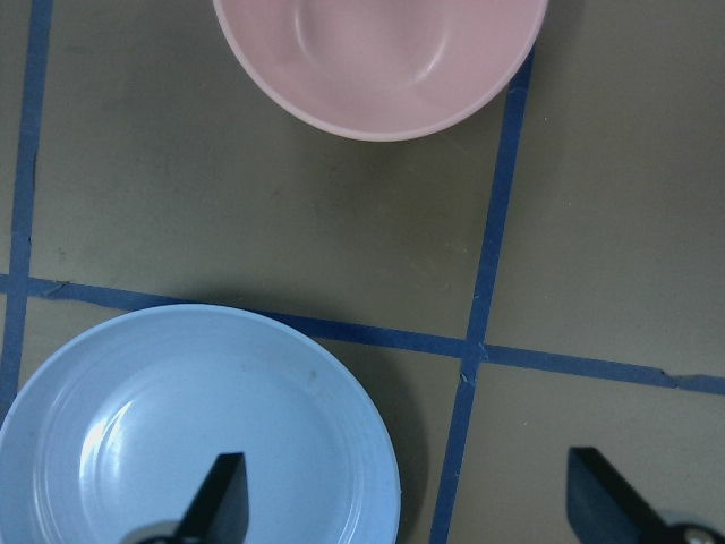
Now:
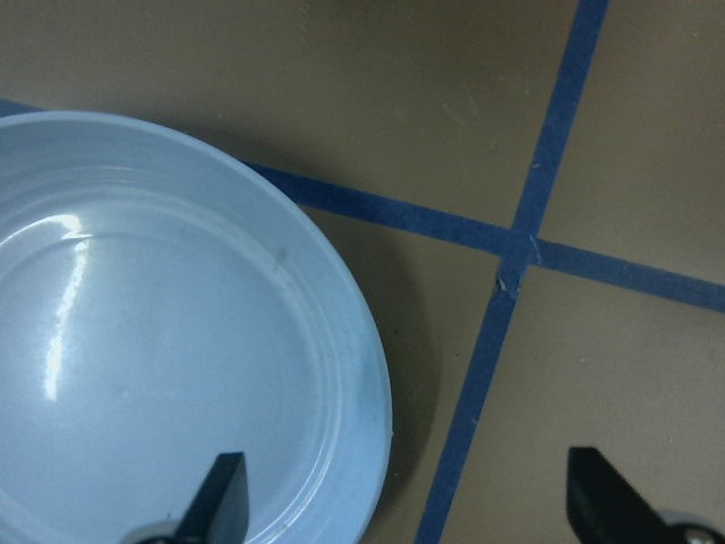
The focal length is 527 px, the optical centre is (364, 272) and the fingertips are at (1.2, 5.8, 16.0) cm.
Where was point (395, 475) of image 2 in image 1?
[405, 522]
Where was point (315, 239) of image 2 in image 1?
[334, 364]
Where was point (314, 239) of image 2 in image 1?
[333, 364]
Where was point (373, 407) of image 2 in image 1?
[385, 473]
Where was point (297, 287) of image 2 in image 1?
[324, 395]
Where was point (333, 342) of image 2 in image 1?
[353, 431]
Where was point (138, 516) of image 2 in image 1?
out of view
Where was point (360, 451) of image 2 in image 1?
[380, 506]
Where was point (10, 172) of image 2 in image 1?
[126, 342]
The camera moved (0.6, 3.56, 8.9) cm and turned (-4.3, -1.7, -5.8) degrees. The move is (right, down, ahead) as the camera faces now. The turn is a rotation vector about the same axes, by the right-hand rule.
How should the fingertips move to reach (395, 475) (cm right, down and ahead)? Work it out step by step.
In image 1: (405, 522)
Lens distortion: small
With the camera's turn undone = (405, 522) rotated by (4.3, 1.7, 5.8) degrees = (396, 479)
Shift in y = 479 - 475 = 4 px, too small to triangulate
Depth ≈ 20.8 cm
Right of the camera = (x - centre x) * depth / focal length = (395 - 364) * 20.8 / 527 = 1.2 cm
Down from the camera = (y - centre y) * depth / focal length = (475 - 272) * 20.8 / 527 = 8.0 cm
Offset = (right, down, depth) - fingertips = (1.2, 8.0, 20.8) - (1.2, 5.8, 16.0) = (0.0, 2.2, 4.8) cm
Between the fingers? no
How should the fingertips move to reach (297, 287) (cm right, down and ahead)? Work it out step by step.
In image 1: (324, 395)
Lens distortion: small
With the camera's turn undone = (324, 395) rotated by (4.3, 1.7, 5.8) degrees = (330, 350)
Shift in y = 350 - 287 = 63 px
Pixels from centre = 350 - 272 = 78 px
Depth = (focal length * move down - pixels from centre * move ahead) / shift = (527 * 3.56 - 78 * 8.9) / 63 = (1876.12 - 694.2) / 63 = 1181.92 / 63 = 18.8 cm
Right of the camera = (x - centre x) * depth / focal length = (297 - 364) * 18.8 / 527 = -2.4 cm
Down from the camera = (y - centre y) * depth / focal length = (287 - 272) * 18.8 / 527 = 0.5 cm
Offset = (right, down, depth) - fingertips = (-2.4, 0.5, 18.8) - (1.2, 5.8, 16.0) = (-3.6, -5.3, 2.8) cm
Between the fingers? no
